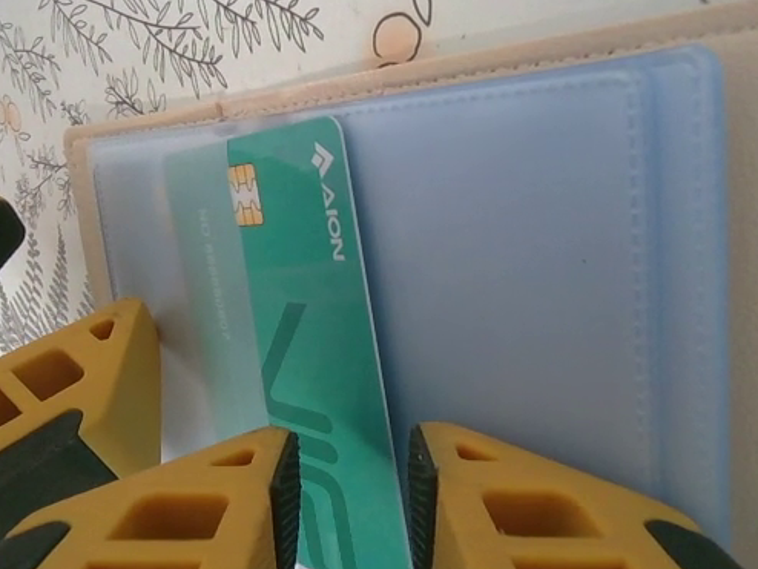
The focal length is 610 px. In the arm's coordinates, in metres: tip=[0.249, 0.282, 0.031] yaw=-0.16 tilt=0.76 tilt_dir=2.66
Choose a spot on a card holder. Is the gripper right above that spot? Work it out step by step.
Card holder: pixel (519, 267)
Where the gripper would land: (391, 431)
Error right in the picture ~ 0.019 m
Error up in the picture ~ 0.031 m
Picture right, in the arm's axes = (cos(yaw), sin(yaw)) = (cos(-0.16), sin(-0.16)) = (0.987, -0.159)
Picture up, in the arm's axes = (-sin(yaw), cos(yaw)) = (0.159, 0.987)
Move = error right * picture right + error up * picture up = 0.019 * (0.987, -0.159) + 0.031 * (0.159, 0.987) = (0.024, 0.028) m
Goal = tip + move = (0.249, 0.282) + (0.024, 0.028) = (0.273, 0.310) m
Distance to move = sqrt(0.024**2 + 0.028**2) = 0.037 m
Lined up (within 0.02 m)? 0.037 >= 0.02, so no
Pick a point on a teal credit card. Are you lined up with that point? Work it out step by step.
Teal credit card: pixel (304, 328)
Where the gripper would land: (391, 431)
Error right in the picture ~ -0.019 m
Error up in the picture ~ 0.013 m
Picture right, in the arm's axes = (cos(yaw), sin(yaw)) = (cos(-0.16), sin(-0.16)) = (0.987, -0.159)
Picture up, in the arm's axes = (-sin(yaw), cos(yaw)) = (0.159, 0.987)
Move = error right * picture right + error up * picture up = -0.019 * (0.987, -0.159) + 0.013 * (0.159, 0.987) = (-0.017, 0.016) m
Goal = tip + move = (0.249, 0.282) + (-0.017, 0.016) = (0.232, 0.298) m
Distance to move = sqrt((-0.017)**2 + 0.016**2) = 0.023 m
Lined up (within 0.02 m)? 0.023 >= 0.02, so no
